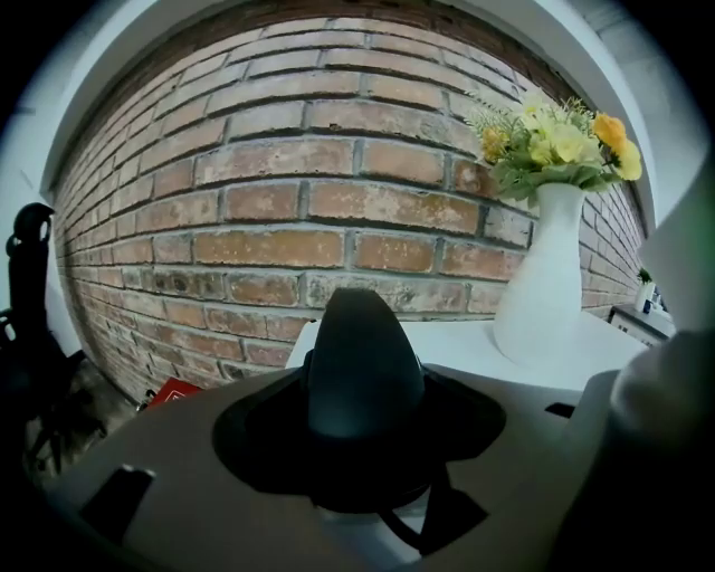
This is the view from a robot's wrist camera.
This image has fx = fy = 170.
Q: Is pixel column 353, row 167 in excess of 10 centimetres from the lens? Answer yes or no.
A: Yes
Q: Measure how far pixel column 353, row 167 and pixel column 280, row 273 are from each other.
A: Approx. 15.9 centimetres
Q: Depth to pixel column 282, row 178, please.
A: Approx. 17.4 centimetres
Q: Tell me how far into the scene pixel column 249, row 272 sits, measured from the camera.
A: Approx. 20.5 centimetres
